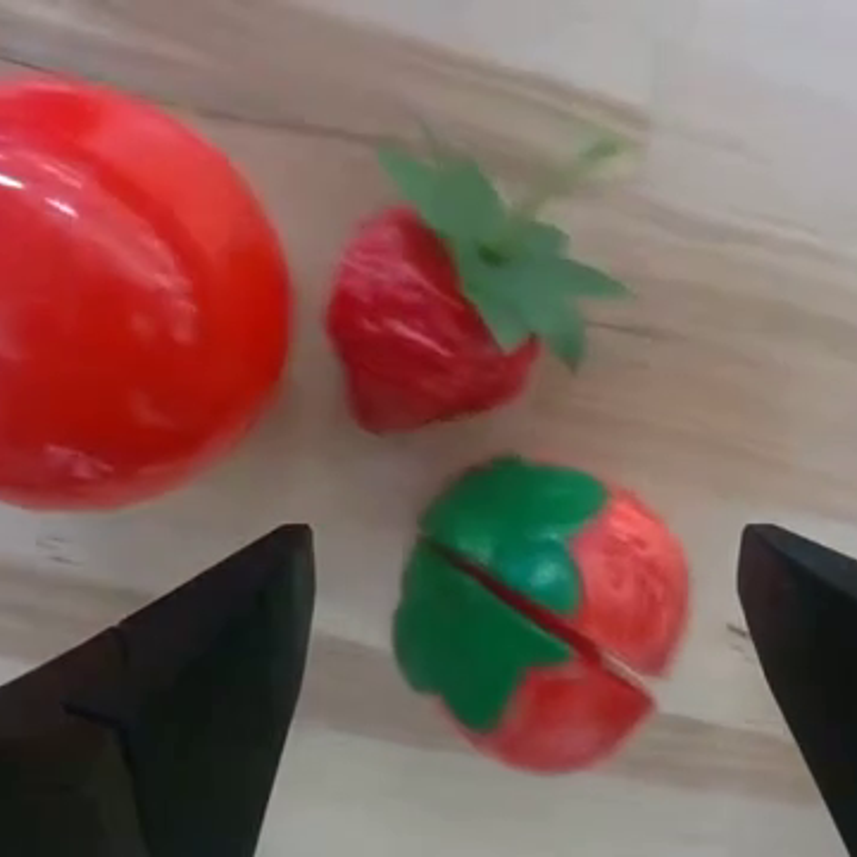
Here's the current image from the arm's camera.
Operator: Should the end effector go left or right so it's aligned with the red tomato at pixel 53,282?
Robot: left
Operator: In order to align with the strawberry at pixel 460,277, should the arm translate left or right?
Robot: left
Operator: In the camera on the hand, the red tomato at pixel 53,282 is how much up or down from the gripper center line?
Robot: 4.0 centimetres up
